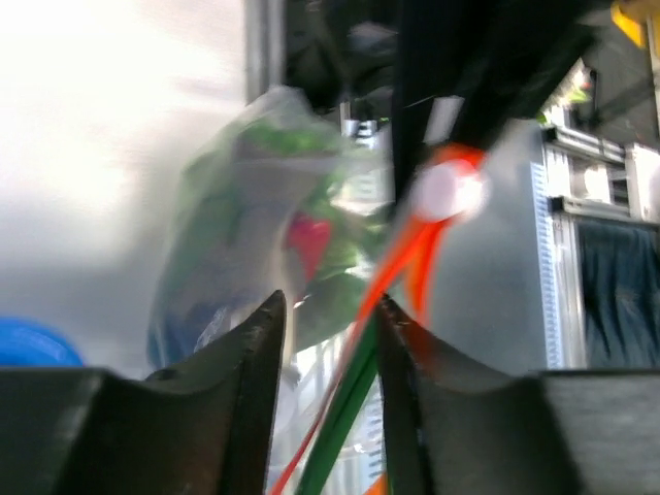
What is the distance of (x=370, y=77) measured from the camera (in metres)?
0.338

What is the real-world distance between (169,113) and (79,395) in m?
0.366

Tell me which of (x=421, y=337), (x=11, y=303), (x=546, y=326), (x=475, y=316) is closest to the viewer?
(x=421, y=337)

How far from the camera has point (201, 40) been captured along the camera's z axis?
376 mm

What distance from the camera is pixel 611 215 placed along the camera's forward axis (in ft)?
2.496

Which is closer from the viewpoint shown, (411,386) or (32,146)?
(411,386)

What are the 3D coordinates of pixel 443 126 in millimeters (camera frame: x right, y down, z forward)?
(32, -36, 115)

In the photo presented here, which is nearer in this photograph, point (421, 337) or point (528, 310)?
point (421, 337)

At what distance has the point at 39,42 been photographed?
30.5 cm

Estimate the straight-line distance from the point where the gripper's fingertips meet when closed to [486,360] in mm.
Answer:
477

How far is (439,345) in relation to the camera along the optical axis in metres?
0.093

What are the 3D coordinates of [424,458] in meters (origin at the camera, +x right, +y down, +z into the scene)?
(0.015, 0.035, 0.067)

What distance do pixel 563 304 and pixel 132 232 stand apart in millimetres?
664

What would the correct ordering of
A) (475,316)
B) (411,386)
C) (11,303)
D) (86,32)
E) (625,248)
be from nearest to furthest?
(411,386), (11,303), (86,32), (475,316), (625,248)

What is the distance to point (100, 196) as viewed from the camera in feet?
1.040

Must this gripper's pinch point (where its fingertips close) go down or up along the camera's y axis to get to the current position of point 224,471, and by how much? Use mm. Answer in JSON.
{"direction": "down", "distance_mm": 21}

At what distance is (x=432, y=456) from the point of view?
0.211ft

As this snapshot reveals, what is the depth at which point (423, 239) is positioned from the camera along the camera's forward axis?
0.414ft

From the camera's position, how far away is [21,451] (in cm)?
3.1

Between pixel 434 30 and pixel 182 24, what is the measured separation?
0.346m

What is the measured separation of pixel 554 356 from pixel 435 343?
0.665 meters

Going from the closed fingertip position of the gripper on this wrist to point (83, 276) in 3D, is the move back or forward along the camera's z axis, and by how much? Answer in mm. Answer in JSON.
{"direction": "forward", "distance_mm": 156}

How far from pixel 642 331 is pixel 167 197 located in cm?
104.5

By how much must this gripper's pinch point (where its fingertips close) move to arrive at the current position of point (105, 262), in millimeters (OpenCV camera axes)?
(-177, -8, 165)

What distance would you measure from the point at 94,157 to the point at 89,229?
58mm

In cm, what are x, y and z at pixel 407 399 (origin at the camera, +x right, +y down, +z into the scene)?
(1.5, 2.9, 7.9)

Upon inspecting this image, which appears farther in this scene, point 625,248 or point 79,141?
point 625,248
